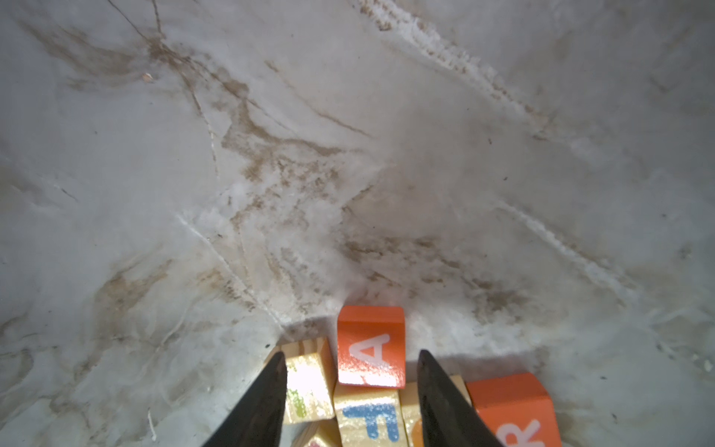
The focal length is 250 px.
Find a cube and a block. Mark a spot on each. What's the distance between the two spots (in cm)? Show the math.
Cube: at (368, 413), depth ≈ 11.2 cm
Block: at (371, 328), depth ≈ 10.8 cm
Gap in the image plane ≈ 3.7 cm
Depth gap = 11.2 - 10.8 = 0.4 cm
Total distance = √(gap in the image plane² + depth gap²) = √(3.7² + 0.4²) = 3.7 cm
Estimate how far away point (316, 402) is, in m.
0.12
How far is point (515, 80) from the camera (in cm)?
10.6
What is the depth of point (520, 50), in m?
0.10
